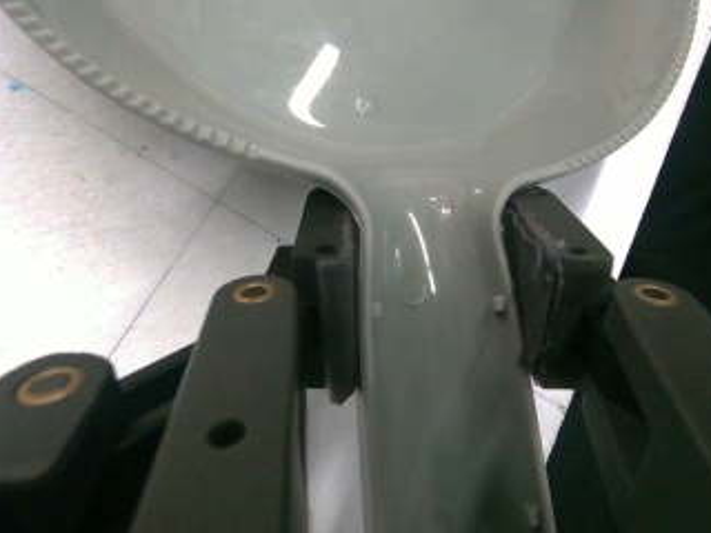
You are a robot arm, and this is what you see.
Check: the pan @ (392,67) nearer than 20cm to camera? Answer in JSON.
=> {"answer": true}
Which would the camera see as farther away: the spot at (514,427) or the spot at (52,169)? Answer in JSON.
=> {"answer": "spot at (52,169)"}
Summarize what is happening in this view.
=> A dark two-jawed gripper is positioned around the handle of a glossy grey item that has a wide, round, shallow body with a ridged rim. Below it is a whitish surface marked with thin lines, and a dark area is visible at the right.
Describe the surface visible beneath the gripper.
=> It is a pale, whitish surface with thin dark lines crossing it like tile seams.
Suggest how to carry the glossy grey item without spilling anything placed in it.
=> Grip the handle firmly and keep it level.
How far is it from the spot at (158,289) over to the pan @ (392,67), in cm? Answer in JSON.
=> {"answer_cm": 8}
